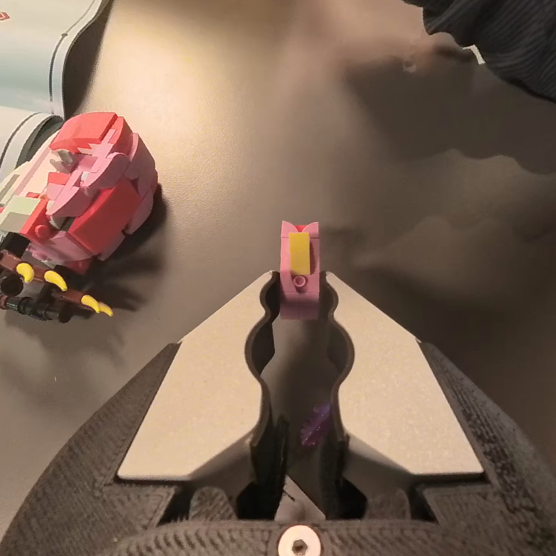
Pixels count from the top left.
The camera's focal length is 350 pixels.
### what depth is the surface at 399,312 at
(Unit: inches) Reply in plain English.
I'd say 6.6 inches.

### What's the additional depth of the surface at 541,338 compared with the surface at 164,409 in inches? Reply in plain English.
Looks like 3.5 inches.

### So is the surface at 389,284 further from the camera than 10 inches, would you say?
No

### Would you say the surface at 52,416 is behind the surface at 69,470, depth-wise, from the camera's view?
Yes

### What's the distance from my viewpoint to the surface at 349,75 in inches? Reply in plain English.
Looks like 9.3 inches.

